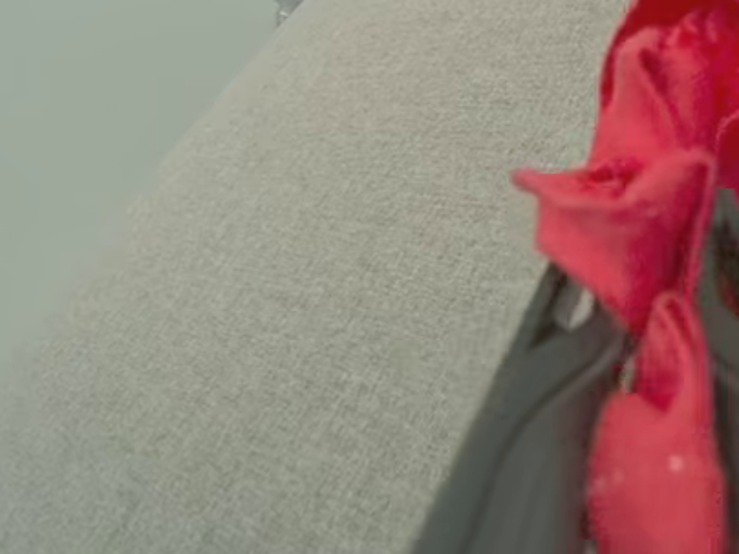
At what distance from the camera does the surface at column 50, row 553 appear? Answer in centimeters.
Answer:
35.4 cm
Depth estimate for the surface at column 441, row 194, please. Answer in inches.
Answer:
11.9 in
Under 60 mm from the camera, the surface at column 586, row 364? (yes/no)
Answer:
no
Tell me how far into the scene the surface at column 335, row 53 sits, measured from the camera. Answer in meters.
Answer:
0.455 m
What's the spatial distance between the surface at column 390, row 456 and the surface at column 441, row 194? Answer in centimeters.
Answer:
9.2 cm
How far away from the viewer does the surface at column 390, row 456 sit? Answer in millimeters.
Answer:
248 mm
